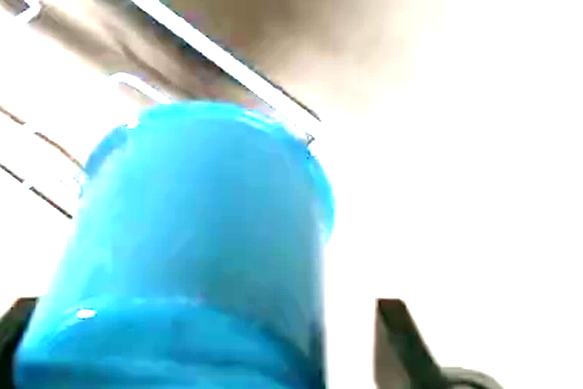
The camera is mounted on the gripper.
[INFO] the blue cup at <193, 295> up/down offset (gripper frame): 25 mm up
